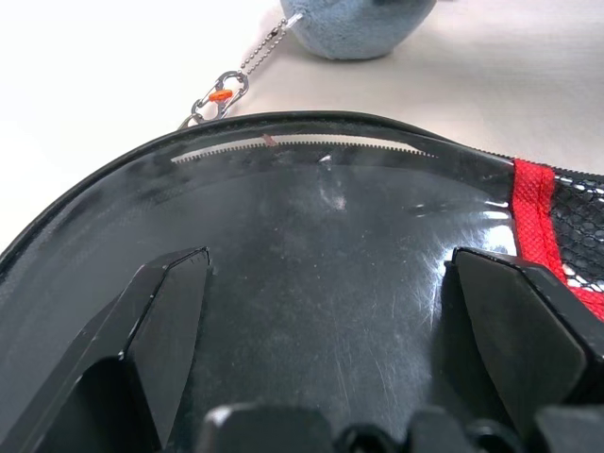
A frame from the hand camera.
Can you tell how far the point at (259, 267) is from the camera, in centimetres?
11 cm
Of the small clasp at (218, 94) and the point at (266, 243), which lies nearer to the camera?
the point at (266, 243)
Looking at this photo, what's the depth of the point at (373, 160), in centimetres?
13 cm
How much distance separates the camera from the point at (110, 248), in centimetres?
11 cm
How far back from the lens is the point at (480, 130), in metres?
0.16 m
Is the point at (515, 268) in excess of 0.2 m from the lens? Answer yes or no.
no
